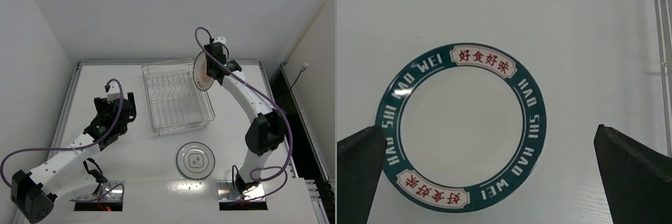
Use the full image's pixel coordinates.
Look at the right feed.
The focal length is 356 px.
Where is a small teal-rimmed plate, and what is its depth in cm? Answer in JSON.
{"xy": [460, 131], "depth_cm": 38.2}
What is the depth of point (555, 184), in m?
0.355
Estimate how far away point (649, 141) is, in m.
0.363
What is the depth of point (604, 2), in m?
0.426
